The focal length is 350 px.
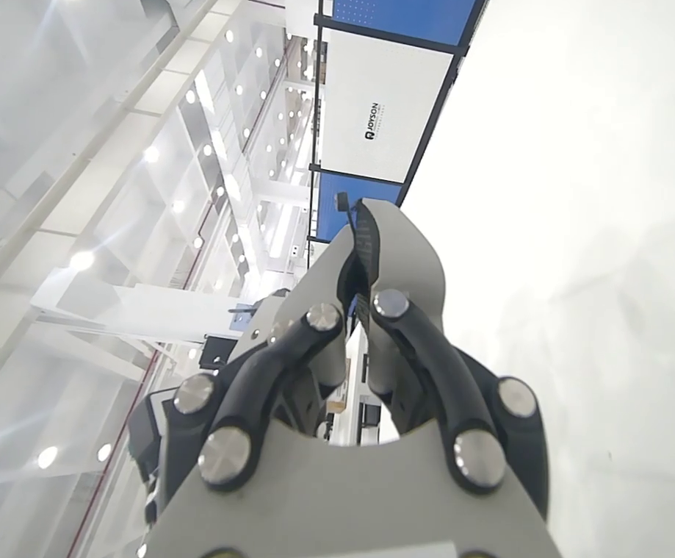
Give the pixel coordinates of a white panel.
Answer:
(382, 117)

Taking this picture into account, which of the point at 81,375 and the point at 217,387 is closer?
the point at 217,387

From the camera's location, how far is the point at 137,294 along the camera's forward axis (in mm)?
4936

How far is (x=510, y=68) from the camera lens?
258 millimetres

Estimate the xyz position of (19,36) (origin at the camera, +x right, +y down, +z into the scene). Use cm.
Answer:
(-359.4, -275.8, 361.6)

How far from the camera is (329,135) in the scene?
2.720m

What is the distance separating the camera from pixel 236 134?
650.7 centimetres

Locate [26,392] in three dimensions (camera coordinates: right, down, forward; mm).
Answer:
(-3829, 1351, 4633)

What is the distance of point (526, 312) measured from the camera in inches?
8.32

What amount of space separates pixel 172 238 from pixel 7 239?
84.55 inches

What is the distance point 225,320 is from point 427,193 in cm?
492.8

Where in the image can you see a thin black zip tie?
(343,202)

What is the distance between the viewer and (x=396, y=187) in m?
3.121

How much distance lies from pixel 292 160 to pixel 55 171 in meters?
3.960

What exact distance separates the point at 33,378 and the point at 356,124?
16.852 feet

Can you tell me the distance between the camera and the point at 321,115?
2.568 m

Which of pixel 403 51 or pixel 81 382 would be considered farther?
pixel 81 382

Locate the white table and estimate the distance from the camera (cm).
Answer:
[623,152], 14.2 cm

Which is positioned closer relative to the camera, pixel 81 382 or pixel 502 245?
pixel 502 245

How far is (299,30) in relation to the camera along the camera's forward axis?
6.514 metres
